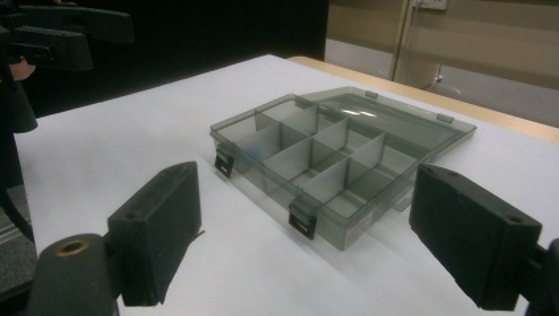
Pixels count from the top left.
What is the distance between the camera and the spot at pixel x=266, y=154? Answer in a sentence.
The distance between the camera and the spot at pixel x=266, y=154 comes out to 33.5 centimeters.

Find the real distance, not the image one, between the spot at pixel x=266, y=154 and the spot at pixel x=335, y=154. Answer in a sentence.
The direct distance between the spot at pixel x=266, y=154 and the spot at pixel x=335, y=154 works out to 8.9 centimeters.

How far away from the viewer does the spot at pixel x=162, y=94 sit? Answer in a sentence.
From the viewpoint of this photo, the spot at pixel x=162, y=94 is 51.0 centimeters away.

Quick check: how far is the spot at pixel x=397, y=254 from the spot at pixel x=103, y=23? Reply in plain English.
Straight-line distance, the spot at pixel x=397, y=254 to the spot at pixel x=103, y=23: 32.3 centimeters.

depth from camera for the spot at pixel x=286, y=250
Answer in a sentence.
The scene depth at the spot at pixel x=286, y=250 is 23.5 centimeters.

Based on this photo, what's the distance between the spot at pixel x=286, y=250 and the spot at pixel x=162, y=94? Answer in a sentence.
As the crow flies, the spot at pixel x=286, y=250 to the spot at pixel x=162, y=94 is 39.6 centimeters.

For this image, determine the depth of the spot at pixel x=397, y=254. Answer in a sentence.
From where the picture was taken, the spot at pixel x=397, y=254 is about 22.8 centimeters away.

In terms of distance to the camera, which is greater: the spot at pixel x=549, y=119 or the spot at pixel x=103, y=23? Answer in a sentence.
As for the spot at pixel x=549, y=119 and the spot at pixel x=103, y=23, the farther away is the spot at pixel x=549, y=119.

